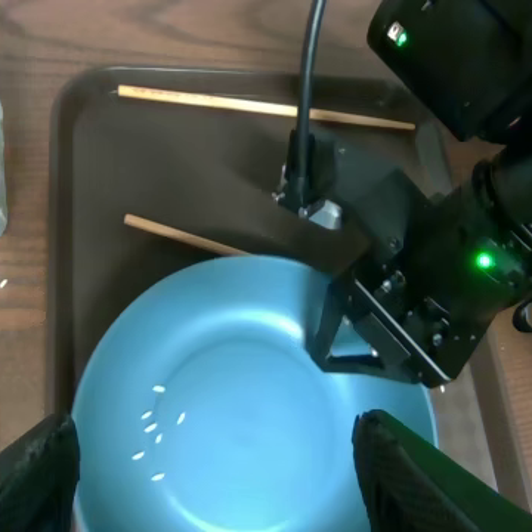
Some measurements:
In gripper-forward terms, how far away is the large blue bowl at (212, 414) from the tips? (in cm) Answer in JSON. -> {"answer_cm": 15.8}
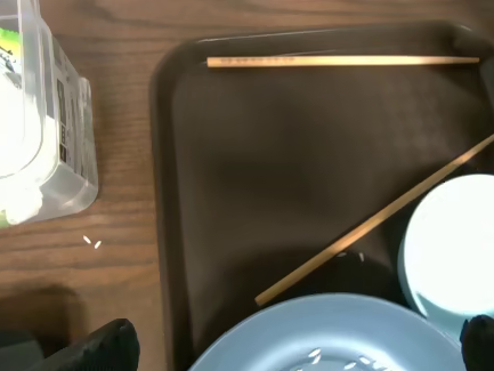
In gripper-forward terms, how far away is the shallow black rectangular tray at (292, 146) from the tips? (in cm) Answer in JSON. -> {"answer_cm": 21.6}
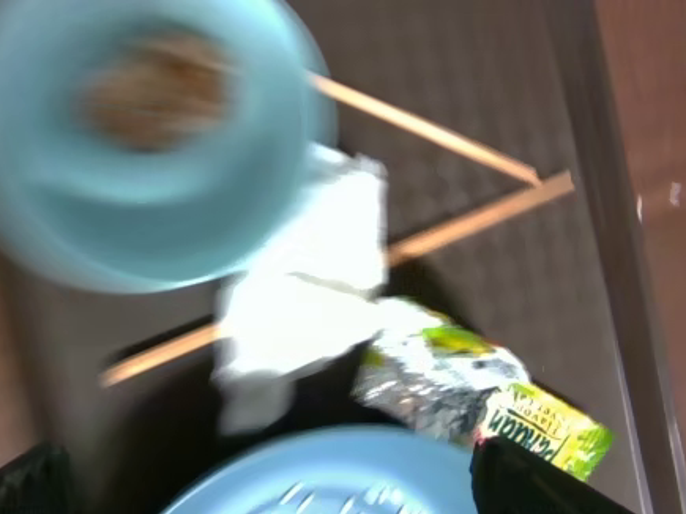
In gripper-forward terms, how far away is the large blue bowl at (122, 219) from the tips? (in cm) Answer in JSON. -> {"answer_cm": 12.7}
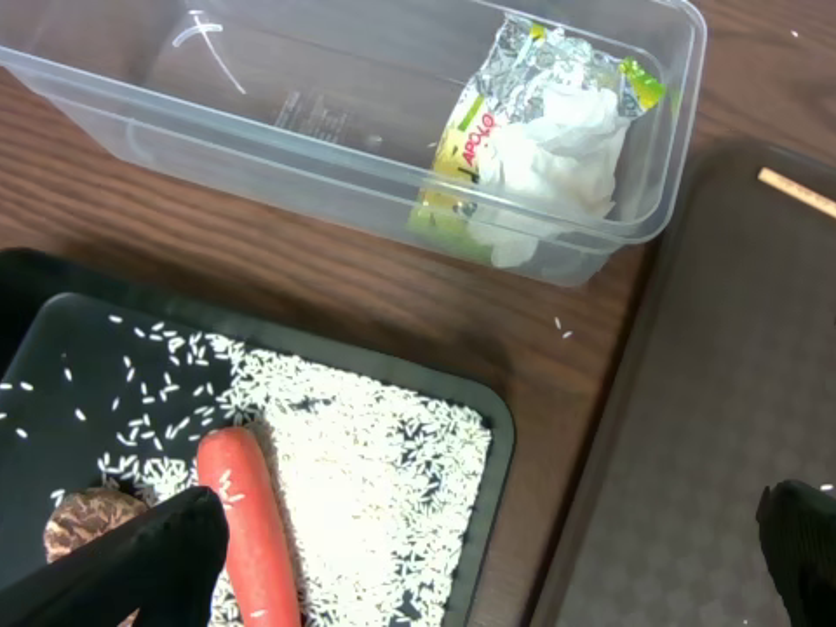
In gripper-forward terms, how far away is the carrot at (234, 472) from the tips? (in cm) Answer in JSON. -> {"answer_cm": 12.7}
